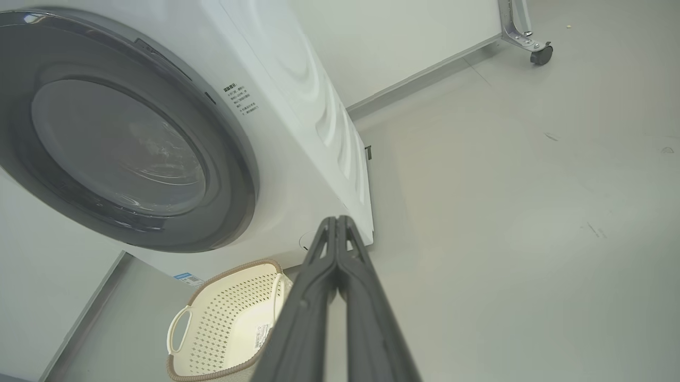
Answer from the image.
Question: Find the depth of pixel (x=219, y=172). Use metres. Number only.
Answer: 0.445

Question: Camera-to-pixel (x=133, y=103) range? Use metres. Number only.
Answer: 0.392

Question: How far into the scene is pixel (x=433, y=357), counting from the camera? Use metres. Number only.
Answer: 0.441

